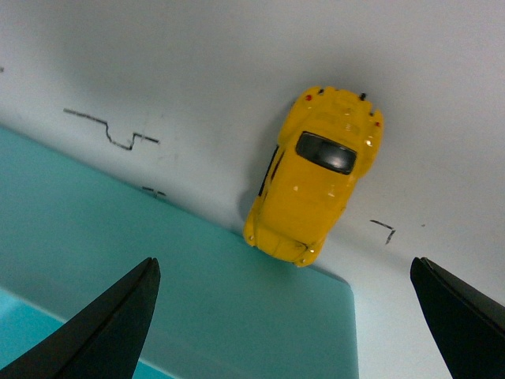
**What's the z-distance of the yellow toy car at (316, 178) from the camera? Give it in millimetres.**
141

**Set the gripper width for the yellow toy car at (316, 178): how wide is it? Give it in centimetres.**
4.1

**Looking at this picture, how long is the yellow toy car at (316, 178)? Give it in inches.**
3.8

